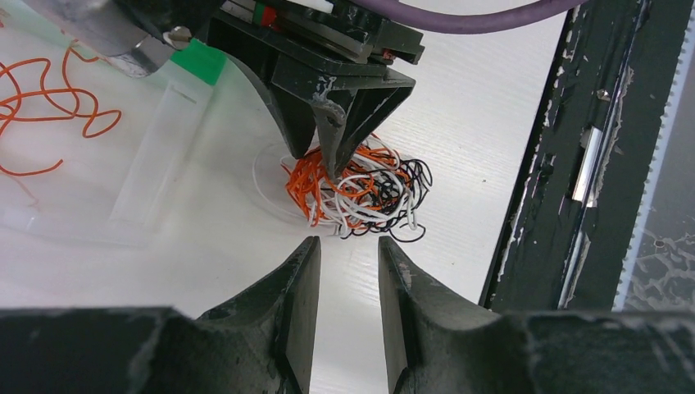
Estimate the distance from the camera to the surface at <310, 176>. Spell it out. ten inches
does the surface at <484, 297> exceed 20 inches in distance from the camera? no
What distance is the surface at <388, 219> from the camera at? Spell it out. eleven inches
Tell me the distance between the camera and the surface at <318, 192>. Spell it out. ten inches
